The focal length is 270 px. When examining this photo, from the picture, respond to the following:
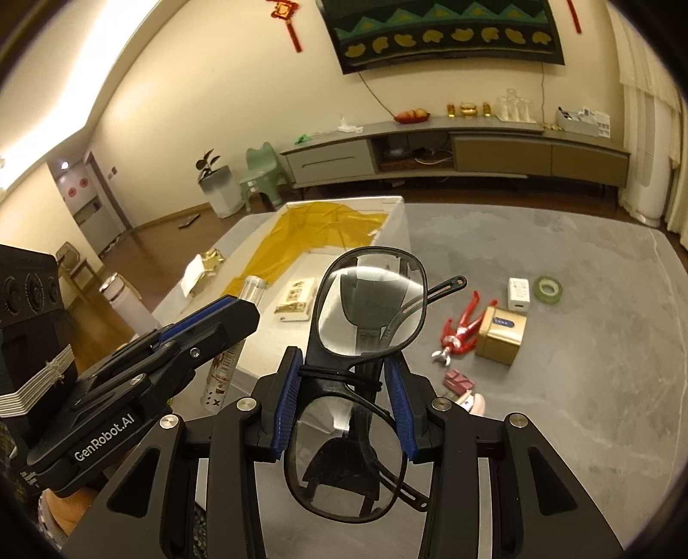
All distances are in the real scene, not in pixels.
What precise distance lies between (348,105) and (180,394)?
1896mm

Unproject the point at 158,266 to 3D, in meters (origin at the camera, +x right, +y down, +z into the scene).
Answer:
(-1.769, -0.180, 2.128)

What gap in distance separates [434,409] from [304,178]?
188.4cm

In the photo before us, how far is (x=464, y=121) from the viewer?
1198 mm

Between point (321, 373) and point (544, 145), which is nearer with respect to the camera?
point (321, 373)

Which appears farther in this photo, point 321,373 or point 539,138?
point 539,138

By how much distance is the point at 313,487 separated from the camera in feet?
0.29

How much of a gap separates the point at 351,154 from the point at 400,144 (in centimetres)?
40.4

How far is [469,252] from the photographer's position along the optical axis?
41.7 centimetres

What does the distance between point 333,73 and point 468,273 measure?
177.0 centimetres

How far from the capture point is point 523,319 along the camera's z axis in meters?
0.24

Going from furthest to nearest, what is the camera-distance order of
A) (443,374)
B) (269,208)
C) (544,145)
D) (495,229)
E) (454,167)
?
(269,208) > (454,167) > (544,145) > (495,229) > (443,374)

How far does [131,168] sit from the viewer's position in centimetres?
285.9

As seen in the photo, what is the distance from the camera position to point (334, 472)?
90 millimetres

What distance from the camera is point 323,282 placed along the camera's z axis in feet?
0.43

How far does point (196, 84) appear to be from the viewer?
1.68 m

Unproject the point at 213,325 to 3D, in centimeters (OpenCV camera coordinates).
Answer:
(-6.1, 1.9, 11.6)

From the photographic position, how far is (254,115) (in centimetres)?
182.0

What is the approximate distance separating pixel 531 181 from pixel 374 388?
5.734 ft

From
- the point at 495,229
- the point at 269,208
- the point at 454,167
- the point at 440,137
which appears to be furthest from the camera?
the point at 269,208

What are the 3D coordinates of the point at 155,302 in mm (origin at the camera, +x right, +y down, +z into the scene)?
(-1399, 132, 1644)

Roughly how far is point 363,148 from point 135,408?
1.64 metres

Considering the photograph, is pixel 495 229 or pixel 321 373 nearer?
pixel 321 373
